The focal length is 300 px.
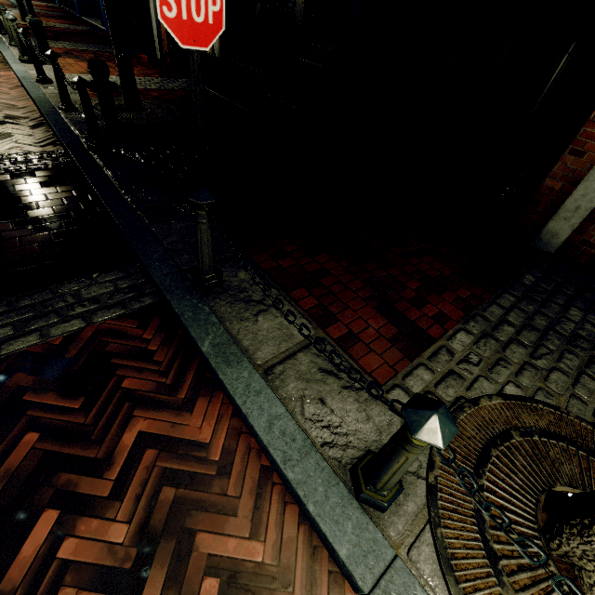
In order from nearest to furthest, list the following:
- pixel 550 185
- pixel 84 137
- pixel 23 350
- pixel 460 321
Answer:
pixel 23 350
pixel 460 321
pixel 550 185
pixel 84 137

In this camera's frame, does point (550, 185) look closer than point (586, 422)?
No

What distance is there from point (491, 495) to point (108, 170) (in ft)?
16.8

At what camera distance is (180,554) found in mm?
1476

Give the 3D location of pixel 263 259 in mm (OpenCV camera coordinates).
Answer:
(-352, -391, 3086)

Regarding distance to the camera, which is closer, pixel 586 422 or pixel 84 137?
pixel 586 422

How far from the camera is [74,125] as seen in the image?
16.0 feet

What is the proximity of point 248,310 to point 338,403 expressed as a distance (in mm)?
1056

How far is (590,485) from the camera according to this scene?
1.87 meters

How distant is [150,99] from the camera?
659cm

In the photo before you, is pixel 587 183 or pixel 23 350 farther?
pixel 587 183

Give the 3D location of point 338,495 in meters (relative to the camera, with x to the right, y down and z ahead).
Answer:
(0.23, 1.08, 1.62)

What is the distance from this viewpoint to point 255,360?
2176 millimetres

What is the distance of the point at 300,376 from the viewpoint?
2.13 m

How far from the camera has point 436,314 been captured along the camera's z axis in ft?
9.45

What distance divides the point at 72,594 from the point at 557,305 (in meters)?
4.47

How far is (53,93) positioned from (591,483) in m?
9.45

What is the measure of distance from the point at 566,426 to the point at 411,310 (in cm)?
137

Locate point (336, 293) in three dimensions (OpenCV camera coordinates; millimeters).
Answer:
(374, -41, 2881)

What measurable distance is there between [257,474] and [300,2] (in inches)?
310

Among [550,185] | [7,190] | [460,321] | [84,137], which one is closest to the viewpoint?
[460,321]

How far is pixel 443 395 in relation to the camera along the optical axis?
7.22ft

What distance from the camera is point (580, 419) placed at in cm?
221
